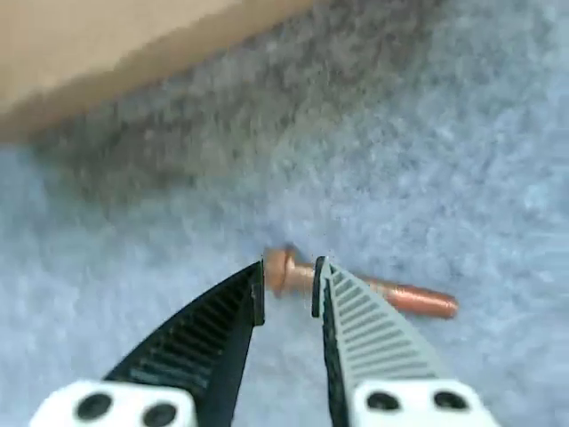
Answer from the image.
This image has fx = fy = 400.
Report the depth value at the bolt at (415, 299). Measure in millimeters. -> 144 mm
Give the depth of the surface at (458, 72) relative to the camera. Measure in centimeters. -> 12.5 cm
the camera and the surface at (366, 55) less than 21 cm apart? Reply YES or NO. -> YES
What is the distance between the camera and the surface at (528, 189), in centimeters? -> 13.6 cm
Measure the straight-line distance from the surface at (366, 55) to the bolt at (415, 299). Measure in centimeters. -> 8.5 cm
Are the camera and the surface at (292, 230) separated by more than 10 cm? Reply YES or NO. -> YES
